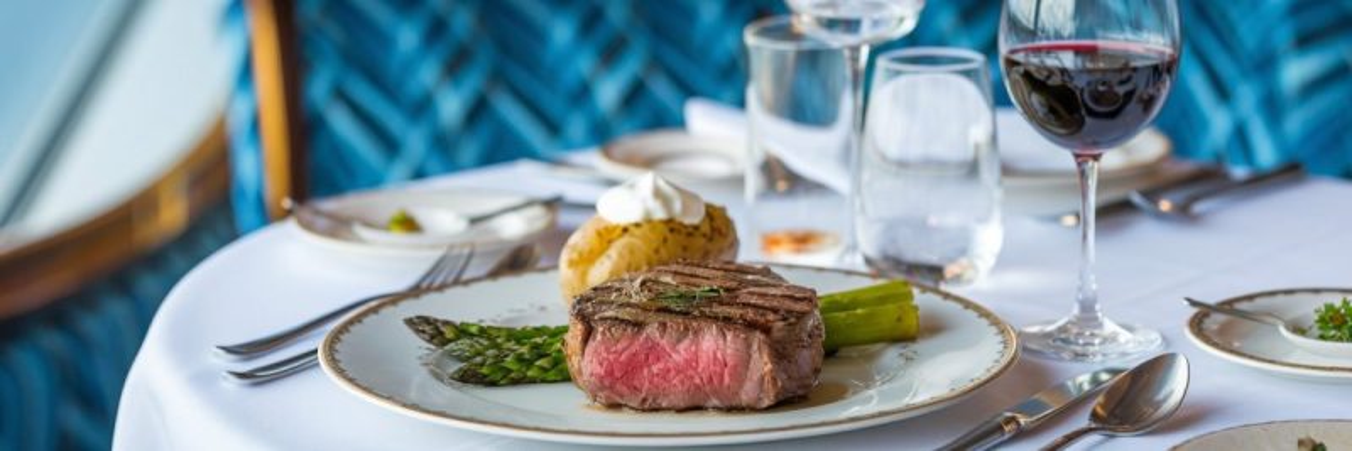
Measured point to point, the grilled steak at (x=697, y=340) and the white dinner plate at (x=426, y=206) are 0.4 m apart.
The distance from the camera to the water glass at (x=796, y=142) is 1.4 m.
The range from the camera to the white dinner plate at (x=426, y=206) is 1.5 m.
